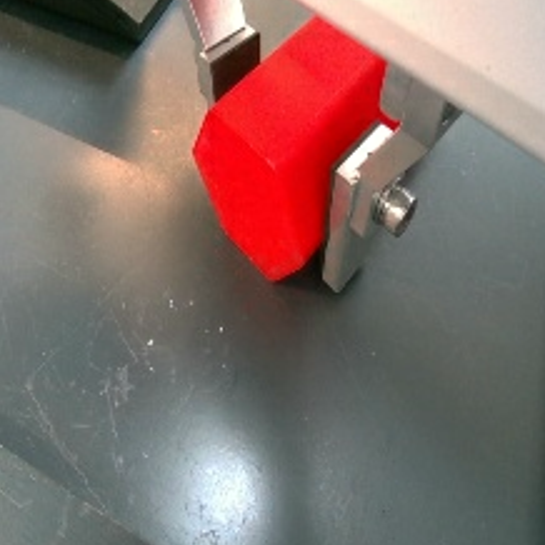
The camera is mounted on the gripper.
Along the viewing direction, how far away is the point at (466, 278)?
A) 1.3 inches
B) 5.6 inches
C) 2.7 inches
B
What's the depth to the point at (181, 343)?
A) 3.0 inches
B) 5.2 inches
B
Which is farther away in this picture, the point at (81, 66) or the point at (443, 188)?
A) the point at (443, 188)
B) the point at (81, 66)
B
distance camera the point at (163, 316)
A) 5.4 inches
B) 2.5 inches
A
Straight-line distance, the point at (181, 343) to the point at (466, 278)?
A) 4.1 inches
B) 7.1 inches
A
